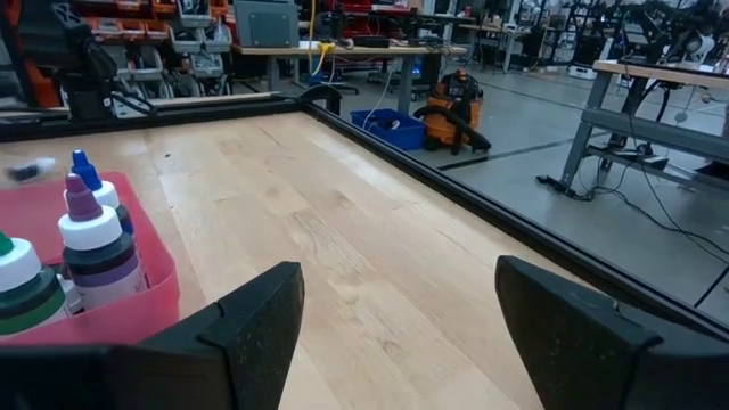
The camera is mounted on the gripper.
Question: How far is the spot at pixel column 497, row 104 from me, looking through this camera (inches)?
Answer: 156.8

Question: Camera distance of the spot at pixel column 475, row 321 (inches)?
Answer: 11.2

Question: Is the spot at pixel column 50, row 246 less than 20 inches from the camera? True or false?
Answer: true

